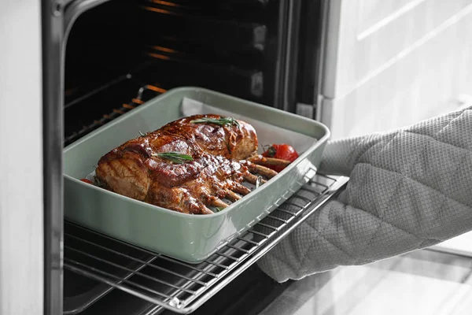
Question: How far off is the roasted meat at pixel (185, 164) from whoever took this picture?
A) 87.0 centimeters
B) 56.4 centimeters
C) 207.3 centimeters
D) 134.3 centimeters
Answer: D)

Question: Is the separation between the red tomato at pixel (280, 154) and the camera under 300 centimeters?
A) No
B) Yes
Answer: B)

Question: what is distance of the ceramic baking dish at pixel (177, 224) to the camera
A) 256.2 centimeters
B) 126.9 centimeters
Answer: B)

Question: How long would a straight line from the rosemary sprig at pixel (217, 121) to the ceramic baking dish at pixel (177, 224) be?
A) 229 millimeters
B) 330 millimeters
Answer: A)

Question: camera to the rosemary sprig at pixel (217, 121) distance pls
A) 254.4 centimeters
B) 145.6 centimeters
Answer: B)

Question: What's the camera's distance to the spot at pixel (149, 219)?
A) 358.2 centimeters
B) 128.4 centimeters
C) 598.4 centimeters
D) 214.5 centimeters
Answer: B)

